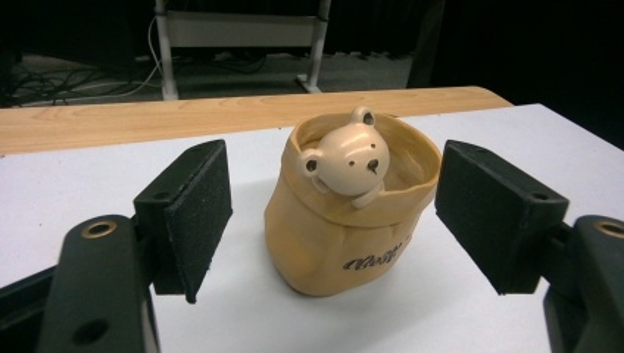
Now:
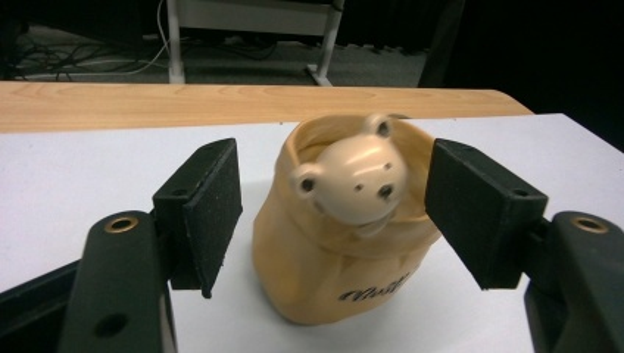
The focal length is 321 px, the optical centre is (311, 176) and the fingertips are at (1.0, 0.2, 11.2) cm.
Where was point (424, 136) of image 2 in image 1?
[406, 126]
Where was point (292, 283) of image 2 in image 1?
[302, 256]
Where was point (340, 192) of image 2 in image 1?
[338, 168]
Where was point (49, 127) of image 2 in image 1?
[69, 145]
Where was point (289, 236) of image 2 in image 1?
[297, 215]
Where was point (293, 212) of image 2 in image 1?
[299, 193]
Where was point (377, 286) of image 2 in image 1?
[375, 254]
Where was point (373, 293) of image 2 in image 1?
[372, 261]
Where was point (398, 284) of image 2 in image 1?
[393, 254]
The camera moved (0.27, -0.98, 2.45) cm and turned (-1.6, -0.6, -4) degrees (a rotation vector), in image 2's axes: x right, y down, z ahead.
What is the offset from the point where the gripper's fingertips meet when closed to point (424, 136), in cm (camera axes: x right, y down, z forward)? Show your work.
Same point in image 1: (406, 126)
Lens distortion: small
Without the rotation = (406, 126) rotated by (1.6, 0.6, 4) degrees = (414, 124)
Disparity in y = 124 - 136 = -12 px
Pixels from centre = 124 - 176 = -52 px
Depth = (focal length * move down - pixels from centre * move ahead) / disparity = (321 * (-0.98) - (-52) * 2.45) / (-12) = (-314.58 - (-127.4)) / (-12) = -187.18 / (-12) = 15.6 cm
Right of the camera = (x - centre x) * depth / focal length = (424 - 311) * 15.6 / 321 = 5.5 cm
Down from the camera = (y - centre y) * depth / focal length = (136 - 176) * 15.6 / 321 = -1.9 cm
From the fingertips = (right, down, depth) - fingertips = (5.5, -1.9, 15.6) - (1.0, 0.2, 11.2) = (4.5, -2.1, 4.4) cm
Is that point where the fingertips would close? no
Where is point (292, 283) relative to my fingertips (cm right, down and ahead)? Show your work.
Same point in image 1: (302, 256)
Lens distortion: small
Without the rotation = (302, 256) rotated by (1.6, 0.6, 4) degrees = (300, 246)
Disparity in y = 246 - 283 = -37 px
Pixels from centre = 246 - 176 = 70 px
Depth = (focal length * move down - pixels from centre * move ahead) / disparity = (321 * (-0.98) - 70 * 2.45) / (-37) = (-314.58 - 171.5) / (-37) = -486.08 / (-37) = 13.1 cm
Right of the camera = (x - centre x) * depth / focal length = (292 - 311) * 13.1 / 321 = -0.8 cm
Down from the camera = (y - centre y) * depth / focal length = (283 - 176) * 13.1 / 321 = 4.4 cm
From the fingertips = (right, down, depth) - fingertips = (-0.8, 4.4, 13.1) - (1.0, 0.2, 11.2) = (-1.8, 4.2, 1.9) cm
Is that point where the fingertips would close? no
